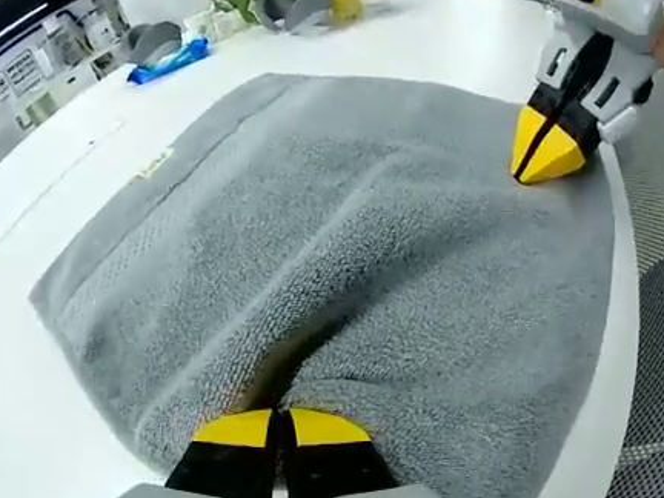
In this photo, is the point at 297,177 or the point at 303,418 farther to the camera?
the point at 297,177

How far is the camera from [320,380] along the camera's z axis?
0.115 metres

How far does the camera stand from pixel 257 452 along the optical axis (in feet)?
0.240

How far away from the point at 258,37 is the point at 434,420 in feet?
2.244

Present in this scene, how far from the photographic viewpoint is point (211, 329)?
0.143 m

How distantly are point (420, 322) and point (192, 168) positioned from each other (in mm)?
210

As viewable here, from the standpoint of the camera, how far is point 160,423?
10.2 cm

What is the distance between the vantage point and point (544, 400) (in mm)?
95

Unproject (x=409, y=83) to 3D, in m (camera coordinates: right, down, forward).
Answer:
(0.083, -0.166, 0.293)

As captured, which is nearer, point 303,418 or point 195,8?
point 303,418

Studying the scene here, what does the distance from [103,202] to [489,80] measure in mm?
416

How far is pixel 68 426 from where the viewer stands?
0.371 feet

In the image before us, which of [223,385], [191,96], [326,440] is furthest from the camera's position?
[191,96]

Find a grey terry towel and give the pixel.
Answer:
(351, 240)

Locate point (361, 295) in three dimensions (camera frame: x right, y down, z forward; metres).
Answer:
(0.013, 0.020, 0.136)

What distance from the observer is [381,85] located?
0.967ft

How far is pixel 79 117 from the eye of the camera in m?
0.486

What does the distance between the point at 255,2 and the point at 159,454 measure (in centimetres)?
72.6
